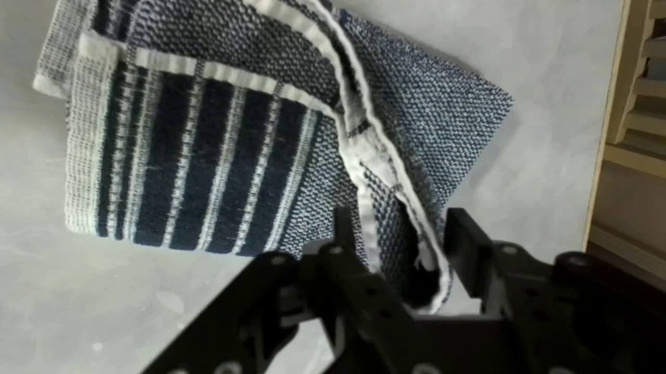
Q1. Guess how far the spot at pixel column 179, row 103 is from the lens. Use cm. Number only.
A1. 18.7

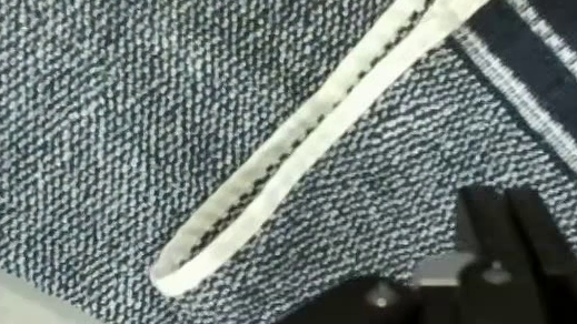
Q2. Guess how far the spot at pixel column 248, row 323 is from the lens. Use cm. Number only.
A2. 27.6

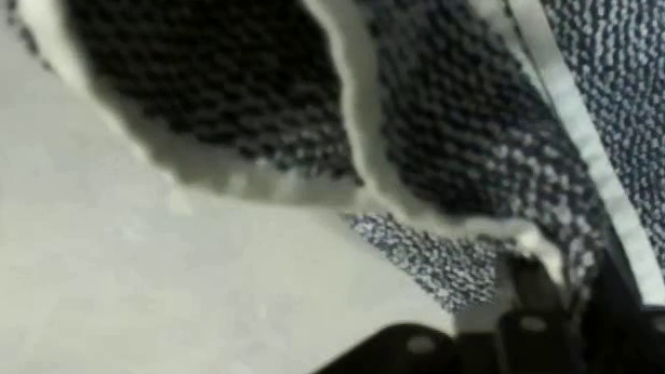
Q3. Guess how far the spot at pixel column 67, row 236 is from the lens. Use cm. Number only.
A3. 27.6

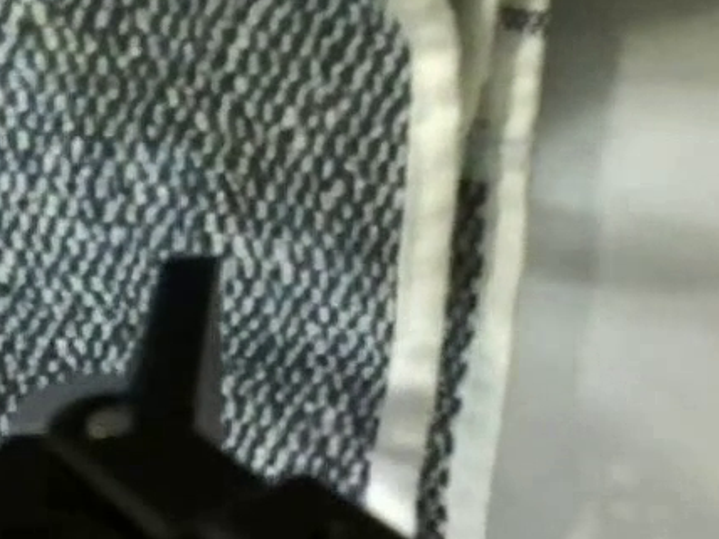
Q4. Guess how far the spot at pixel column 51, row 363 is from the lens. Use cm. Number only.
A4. 20.3

